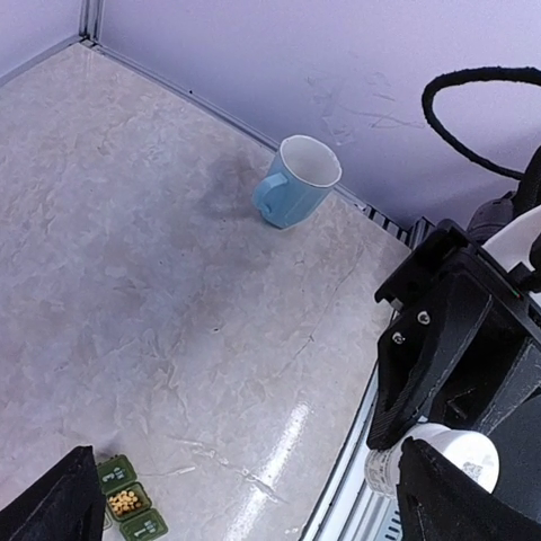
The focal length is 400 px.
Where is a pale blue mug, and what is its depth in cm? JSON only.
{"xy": [274, 197], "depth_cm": 48.1}
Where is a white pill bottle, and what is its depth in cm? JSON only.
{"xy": [467, 450], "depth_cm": 9.5}
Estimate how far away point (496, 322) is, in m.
0.15
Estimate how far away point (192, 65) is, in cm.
65.4
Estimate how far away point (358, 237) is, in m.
0.59
